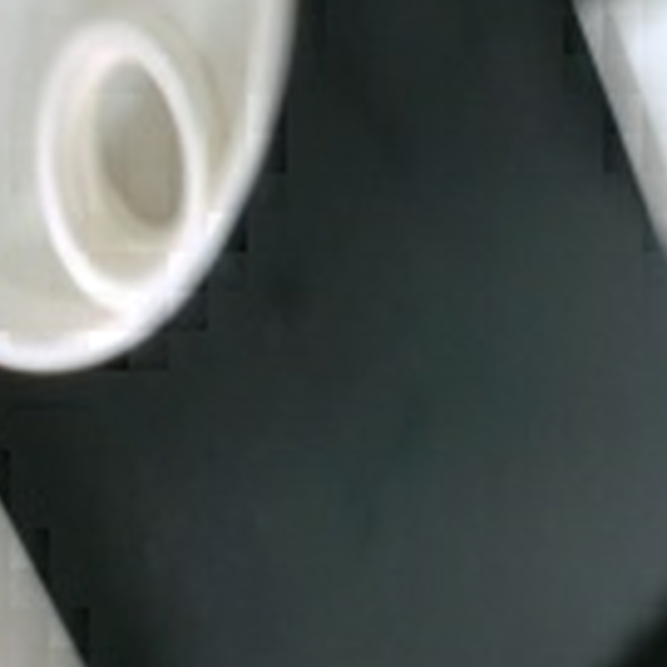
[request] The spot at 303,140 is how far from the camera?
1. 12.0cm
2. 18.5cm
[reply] 2
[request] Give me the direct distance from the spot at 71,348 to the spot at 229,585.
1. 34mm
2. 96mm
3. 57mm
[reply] 3
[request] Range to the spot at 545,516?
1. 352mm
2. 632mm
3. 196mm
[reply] 3
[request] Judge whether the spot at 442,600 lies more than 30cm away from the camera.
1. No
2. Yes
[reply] 1
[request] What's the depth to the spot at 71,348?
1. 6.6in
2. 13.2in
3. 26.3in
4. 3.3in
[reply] 1
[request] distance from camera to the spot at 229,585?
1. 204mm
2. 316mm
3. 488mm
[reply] 1
